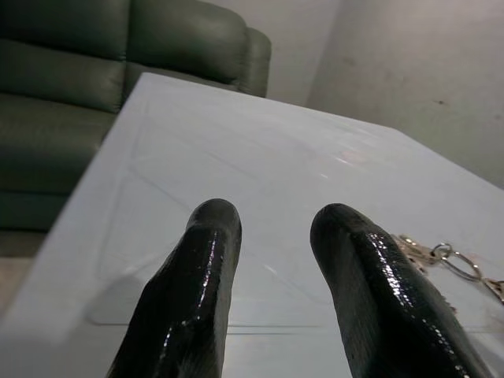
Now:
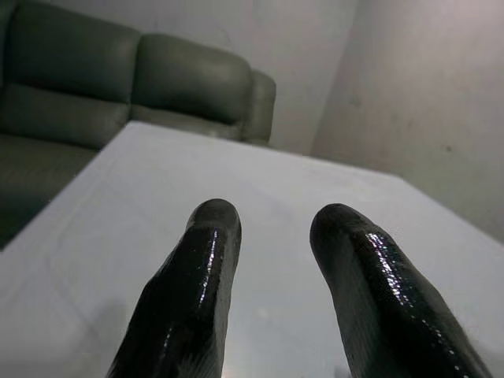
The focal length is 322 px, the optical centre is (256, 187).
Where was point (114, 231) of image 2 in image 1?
[171, 158]
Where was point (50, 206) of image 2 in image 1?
[108, 137]
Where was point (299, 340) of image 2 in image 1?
hidden
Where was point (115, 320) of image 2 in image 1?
hidden
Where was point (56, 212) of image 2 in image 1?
[116, 142]
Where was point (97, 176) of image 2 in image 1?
[135, 116]
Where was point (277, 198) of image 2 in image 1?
[295, 141]
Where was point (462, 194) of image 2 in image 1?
[452, 145]
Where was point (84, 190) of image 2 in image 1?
[131, 127]
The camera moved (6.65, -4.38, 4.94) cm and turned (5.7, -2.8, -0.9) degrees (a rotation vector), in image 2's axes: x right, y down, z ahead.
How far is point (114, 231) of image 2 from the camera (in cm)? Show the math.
In image 1: (171, 158)
Lens distortion: small
Corrected for the turn = (171, 158) rotated by (-5.7, 2.8, 0.9) degrees = (188, 189)
Parallax in x = 188 - 114 = 74 px
Pixels from centre = 188 - 256 = -68 px
Depth = (focal length * move right - pixels from centre * move ahead) / parallax = (322 * 6.65 - (-68) * 4.94) / 74 = (2141.3 - (-335.92)) / 74 = 2477.22 / 74 = 33.5 cm
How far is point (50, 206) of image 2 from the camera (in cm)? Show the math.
In image 1: (108, 137)
Lens distortion: small
Corrected for the turn = (108, 137) rotated by (-5.7, 2.8, 0.9) degrees = (129, 168)
Parallax in x = 129 - 50 = 79 px
Pixels from centre = 129 - 256 = -127 px
Depth = (focal length * move right - pixels from centre * move ahead) / parallax = (322 * 6.65 - (-127) * 4.94) / 79 = (2141.3 - (-627.38)) / 79 = 2768.68 / 79 = 35.0 cm
